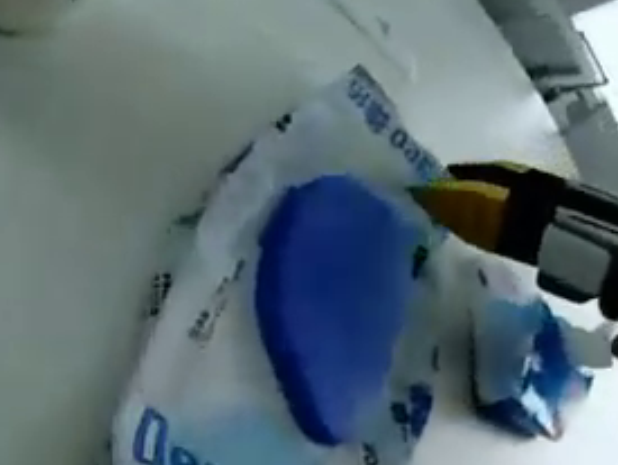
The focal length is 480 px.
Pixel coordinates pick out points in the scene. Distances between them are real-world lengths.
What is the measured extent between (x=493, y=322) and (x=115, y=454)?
218mm

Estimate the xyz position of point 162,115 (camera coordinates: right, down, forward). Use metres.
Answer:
(-0.051, -0.042, 0.160)

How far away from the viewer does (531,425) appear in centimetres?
25.7

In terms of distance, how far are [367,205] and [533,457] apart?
0.212 meters

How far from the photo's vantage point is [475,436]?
222mm

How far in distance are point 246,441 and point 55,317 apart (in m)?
0.066

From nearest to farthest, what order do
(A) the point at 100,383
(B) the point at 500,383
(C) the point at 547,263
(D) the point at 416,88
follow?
(A) the point at 100,383 → (C) the point at 547,263 → (B) the point at 500,383 → (D) the point at 416,88

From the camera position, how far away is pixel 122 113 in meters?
0.149

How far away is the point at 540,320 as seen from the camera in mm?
254

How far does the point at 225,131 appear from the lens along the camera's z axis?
17.5cm

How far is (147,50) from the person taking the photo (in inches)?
6.46

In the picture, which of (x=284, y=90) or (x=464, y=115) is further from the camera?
(x=464, y=115)

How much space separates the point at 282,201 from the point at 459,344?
129 millimetres

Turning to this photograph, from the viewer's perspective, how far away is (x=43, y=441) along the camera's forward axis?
0.098 metres

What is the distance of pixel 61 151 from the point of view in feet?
0.425

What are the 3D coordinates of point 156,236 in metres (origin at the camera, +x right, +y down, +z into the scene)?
(-0.046, 0.000, 0.141)

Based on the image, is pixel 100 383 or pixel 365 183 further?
pixel 365 183

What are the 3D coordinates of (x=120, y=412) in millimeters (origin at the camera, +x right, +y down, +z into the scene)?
(-49, 44, 108)

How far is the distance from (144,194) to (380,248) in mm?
96

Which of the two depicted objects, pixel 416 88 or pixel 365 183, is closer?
pixel 365 183

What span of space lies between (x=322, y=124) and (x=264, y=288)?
8.4 cm

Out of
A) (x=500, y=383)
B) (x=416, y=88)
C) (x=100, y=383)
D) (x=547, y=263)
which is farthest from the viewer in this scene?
(x=416, y=88)

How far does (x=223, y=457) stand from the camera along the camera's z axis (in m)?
0.122
